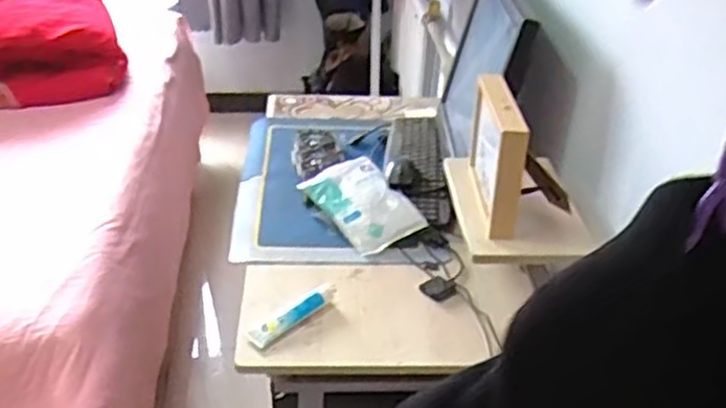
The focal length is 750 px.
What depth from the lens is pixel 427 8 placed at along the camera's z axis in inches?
95.61

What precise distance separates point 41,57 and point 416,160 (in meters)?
1.247

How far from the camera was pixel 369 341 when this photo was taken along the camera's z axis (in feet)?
3.878

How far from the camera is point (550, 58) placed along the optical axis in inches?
56.02

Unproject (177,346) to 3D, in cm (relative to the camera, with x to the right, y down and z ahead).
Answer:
(-52.0, 40.0, 210.9)

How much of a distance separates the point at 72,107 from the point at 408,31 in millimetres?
1107

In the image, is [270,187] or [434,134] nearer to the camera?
[270,187]

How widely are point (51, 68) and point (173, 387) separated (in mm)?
1009

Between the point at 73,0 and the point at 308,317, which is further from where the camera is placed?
the point at 73,0

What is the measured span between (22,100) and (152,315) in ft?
2.706

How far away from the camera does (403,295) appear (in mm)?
1289

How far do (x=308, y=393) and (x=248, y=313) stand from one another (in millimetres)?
161

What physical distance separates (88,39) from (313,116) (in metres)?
0.853

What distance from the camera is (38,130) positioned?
6.905 ft

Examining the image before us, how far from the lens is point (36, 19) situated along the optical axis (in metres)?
2.230

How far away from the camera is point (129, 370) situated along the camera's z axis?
1.600 meters

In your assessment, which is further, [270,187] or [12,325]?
[270,187]

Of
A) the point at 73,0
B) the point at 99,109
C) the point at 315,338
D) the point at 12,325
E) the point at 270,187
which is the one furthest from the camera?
the point at 73,0

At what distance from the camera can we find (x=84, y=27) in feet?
7.570

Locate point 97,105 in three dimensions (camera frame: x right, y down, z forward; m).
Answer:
(-0.784, -0.292, 2.227)

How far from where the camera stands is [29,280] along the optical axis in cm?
151.1

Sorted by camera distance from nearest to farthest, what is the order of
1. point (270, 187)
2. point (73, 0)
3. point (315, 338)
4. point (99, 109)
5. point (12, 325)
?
point (315, 338), point (12, 325), point (270, 187), point (99, 109), point (73, 0)

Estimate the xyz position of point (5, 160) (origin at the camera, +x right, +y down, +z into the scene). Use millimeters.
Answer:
(-933, -113, 1967)
